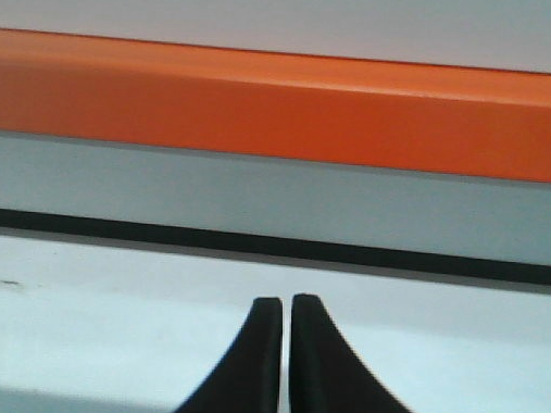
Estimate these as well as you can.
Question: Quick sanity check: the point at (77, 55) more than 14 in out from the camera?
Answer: No.

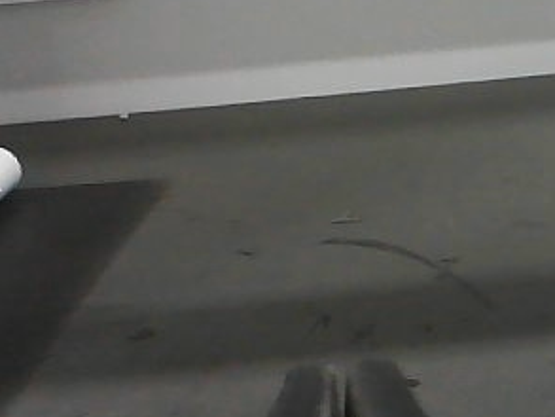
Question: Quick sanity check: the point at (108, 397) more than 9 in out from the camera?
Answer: Yes.

